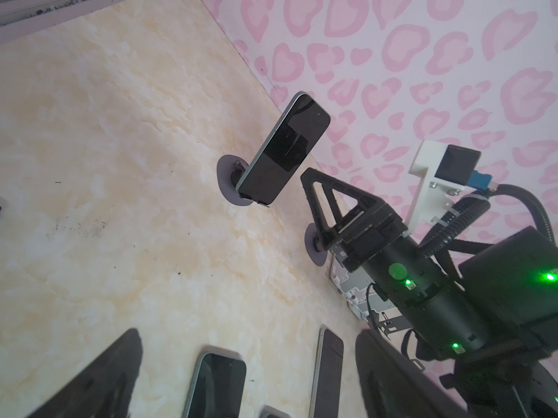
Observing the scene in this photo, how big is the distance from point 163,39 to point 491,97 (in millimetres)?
584

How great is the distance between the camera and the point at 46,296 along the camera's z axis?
17.5 centimetres

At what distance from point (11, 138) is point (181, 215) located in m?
0.171

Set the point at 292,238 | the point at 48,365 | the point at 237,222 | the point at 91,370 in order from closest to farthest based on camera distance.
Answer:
the point at 91,370, the point at 48,365, the point at 237,222, the point at 292,238

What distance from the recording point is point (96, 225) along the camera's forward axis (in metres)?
0.214

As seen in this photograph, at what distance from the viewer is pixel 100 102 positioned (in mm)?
245

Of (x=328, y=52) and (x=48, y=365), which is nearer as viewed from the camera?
(x=48, y=365)

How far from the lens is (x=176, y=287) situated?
262 mm

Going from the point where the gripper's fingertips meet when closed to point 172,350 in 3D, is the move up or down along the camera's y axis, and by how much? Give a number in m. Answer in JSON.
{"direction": "down", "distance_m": 0.094}

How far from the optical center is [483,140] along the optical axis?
1.766ft

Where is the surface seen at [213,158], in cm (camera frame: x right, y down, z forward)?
(-10.4, -7.4, 35.6)

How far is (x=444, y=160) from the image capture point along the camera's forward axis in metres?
0.237

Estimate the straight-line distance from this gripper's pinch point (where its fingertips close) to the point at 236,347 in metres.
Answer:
0.249

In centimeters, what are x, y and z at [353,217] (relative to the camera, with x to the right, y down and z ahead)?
(6.6, 0.7, 22.5)

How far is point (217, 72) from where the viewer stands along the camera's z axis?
414mm

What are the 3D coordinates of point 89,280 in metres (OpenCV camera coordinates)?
(-0.179, 0.063, 0.200)

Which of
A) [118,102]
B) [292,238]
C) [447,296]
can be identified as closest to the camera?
[447,296]

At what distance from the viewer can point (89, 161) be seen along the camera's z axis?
223mm

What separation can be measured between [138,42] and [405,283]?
0.429 meters

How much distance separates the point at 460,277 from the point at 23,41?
18.71 inches

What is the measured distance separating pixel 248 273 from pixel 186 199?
0.140m

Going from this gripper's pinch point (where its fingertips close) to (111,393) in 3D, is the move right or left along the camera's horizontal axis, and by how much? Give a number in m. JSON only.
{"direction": "left", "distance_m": 0.041}

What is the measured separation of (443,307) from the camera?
0.229 meters

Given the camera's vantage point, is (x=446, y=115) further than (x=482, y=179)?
Yes

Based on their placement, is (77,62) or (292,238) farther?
(292,238)

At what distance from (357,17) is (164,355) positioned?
1.872ft

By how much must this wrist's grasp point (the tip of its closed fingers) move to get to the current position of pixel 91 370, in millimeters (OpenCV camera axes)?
(-44, -5, -32)
